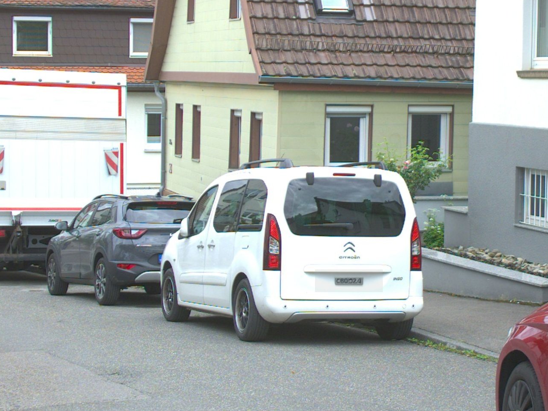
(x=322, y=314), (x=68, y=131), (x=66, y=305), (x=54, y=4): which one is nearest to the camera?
(x=322, y=314)

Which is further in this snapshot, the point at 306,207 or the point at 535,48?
the point at 535,48

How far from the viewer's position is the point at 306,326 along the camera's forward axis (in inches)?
562

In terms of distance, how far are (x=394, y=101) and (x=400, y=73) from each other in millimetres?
484

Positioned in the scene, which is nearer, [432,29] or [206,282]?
[206,282]

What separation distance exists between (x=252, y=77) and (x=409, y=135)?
10.7ft

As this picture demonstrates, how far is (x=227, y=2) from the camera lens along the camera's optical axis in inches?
1138

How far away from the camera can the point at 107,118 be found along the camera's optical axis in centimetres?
2512

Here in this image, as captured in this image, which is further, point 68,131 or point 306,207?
point 68,131

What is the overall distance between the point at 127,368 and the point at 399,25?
1436 centimetres

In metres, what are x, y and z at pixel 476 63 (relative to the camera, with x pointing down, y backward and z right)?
(-2.48, -25.86, 3.57)

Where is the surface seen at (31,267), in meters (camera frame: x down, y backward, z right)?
(1.12, -26.79, -4.40)

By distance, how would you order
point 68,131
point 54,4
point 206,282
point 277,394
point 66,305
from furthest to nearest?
point 54,4 → point 68,131 → point 66,305 → point 206,282 → point 277,394

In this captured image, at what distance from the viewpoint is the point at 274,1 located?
83.7ft

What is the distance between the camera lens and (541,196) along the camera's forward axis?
20.7 metres

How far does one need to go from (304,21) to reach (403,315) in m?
11.9

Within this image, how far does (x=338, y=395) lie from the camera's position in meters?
10.8

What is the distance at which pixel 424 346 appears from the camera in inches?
587

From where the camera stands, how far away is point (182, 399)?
10868 mm

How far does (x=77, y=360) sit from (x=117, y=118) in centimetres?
1190

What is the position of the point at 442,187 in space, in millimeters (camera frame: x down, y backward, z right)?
(-266, -21800, 2503)

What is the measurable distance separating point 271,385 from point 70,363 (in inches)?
104

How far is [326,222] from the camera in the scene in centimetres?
1426
